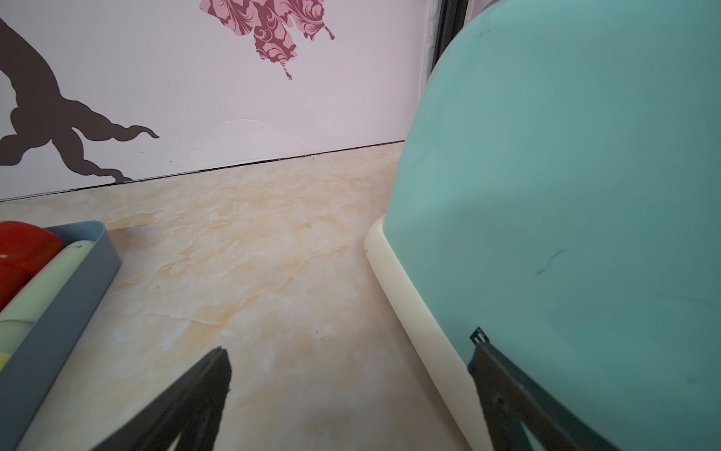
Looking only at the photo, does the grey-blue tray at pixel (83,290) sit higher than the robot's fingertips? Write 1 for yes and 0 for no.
1.

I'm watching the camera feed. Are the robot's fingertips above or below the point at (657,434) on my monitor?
The robot's fingertips appear above the point at (657,434) in the picture.

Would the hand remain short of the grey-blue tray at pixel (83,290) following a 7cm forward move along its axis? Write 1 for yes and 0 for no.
1

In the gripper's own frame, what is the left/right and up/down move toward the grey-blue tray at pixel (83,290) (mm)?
You'd move 226mm left and 56mm down.

